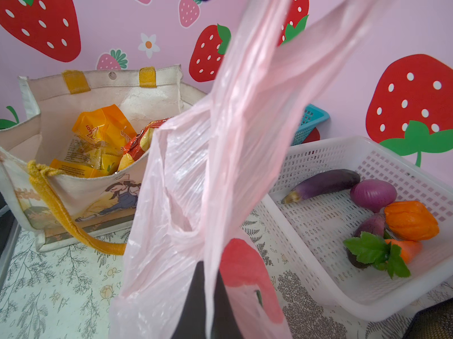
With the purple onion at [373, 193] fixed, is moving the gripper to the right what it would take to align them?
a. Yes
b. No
a. Yes
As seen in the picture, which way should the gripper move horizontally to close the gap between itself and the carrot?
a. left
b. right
b. right
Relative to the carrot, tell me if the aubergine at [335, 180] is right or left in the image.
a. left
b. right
a. left
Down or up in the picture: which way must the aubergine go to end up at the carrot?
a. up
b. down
b. down
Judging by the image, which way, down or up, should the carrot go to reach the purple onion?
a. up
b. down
a. up
